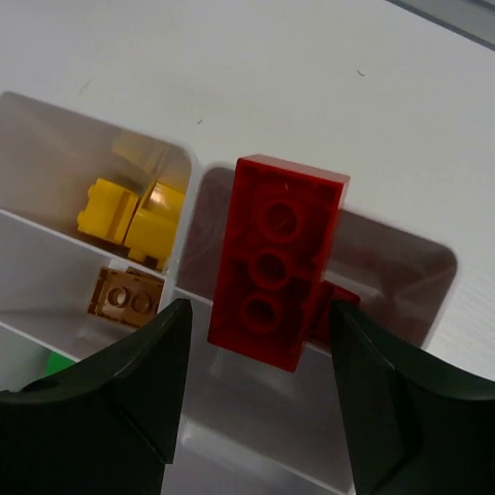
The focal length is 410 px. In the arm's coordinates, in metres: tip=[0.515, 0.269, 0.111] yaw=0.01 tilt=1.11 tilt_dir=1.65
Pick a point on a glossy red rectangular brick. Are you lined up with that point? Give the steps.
Glossy red rectangular brick: at (284, 201)
Going straight down, the gripper lands at: (259, 311)
Gap right in the picture ≈ 0.013 m
Gap up in the picture ≈ 0.028 m
Picture right, in the arm's axes = (cos(yaw), sin(yaw)) = (cos(0.01), sin(0.01)) = (1.000, 0.010)
Picture up, in the arm's axes = (-sin(yaw), cos(yaw)) = (-0.010, 1.000)
Move = gap right × picture right + gap up × picture up = 0.013 × (1.000, 0.010) + 0.028 × (-0.010, 1.000) = (0.013, 0.028) m
Goal = tip + move = (0.515, 0.269) + (0.013, 0.028) = (0.528, 0.297) m
Distance to move = √(0.013² + 0.028²) = 0.031 m
Lined up (within 0.02 m)? 0.031 ≥ 0.02, so no
